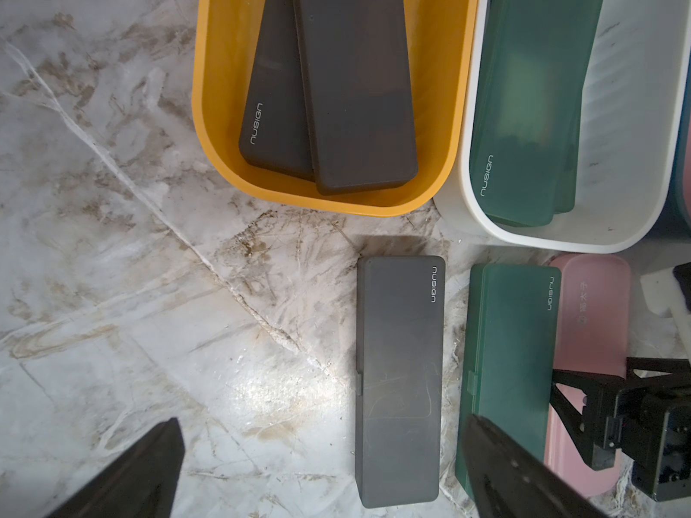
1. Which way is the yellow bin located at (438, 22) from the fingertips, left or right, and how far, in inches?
3.3 inches to the right
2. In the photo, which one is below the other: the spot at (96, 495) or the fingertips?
the spot at (96, 495)
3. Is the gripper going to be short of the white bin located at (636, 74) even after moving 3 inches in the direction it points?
yes
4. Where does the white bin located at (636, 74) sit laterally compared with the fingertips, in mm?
243 millimeters to the right
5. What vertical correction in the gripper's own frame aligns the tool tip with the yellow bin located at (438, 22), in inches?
5.6 inches up
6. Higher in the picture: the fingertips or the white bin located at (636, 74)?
the white bin located at (636, 74)
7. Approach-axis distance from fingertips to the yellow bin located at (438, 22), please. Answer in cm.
20.3 centimeters
